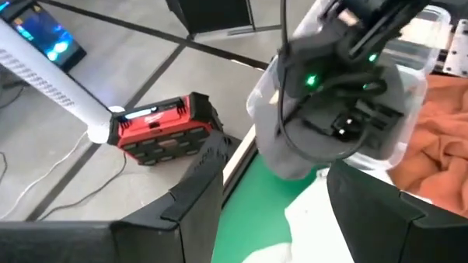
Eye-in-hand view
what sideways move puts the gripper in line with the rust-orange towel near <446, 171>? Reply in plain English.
Taken left-right from the claw, the rust-orange towel near <446, 171> is located 30 centimeters right.
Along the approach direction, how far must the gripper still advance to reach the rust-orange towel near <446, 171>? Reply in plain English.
Only counting the approach direction, the rust-orange towel near <446, 171> is forward of the fingertip plane by 26 centimeters.
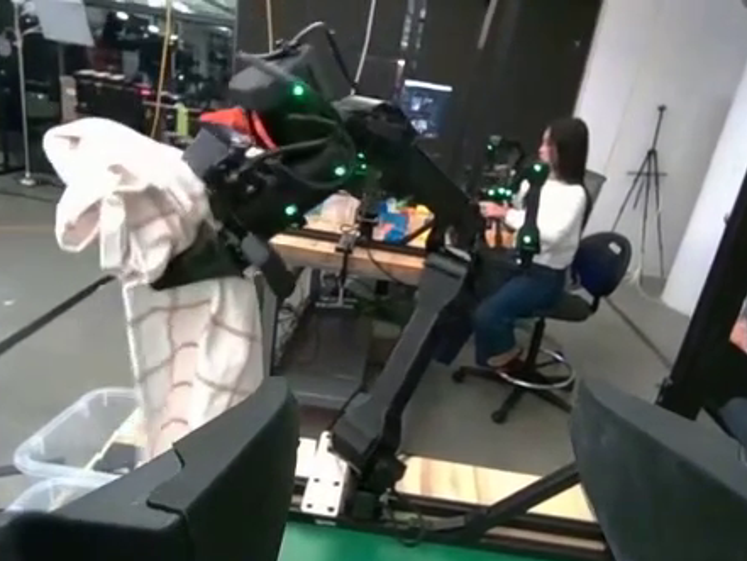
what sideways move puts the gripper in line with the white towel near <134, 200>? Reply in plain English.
Taken left-right from the claw, the white towel near <134, 200> is located 21 centimeters left.
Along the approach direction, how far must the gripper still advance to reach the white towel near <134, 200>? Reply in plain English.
Only counting the approach direction, the white towel near <134, 200> is forward of the fingertip plane by 33 centimeters.
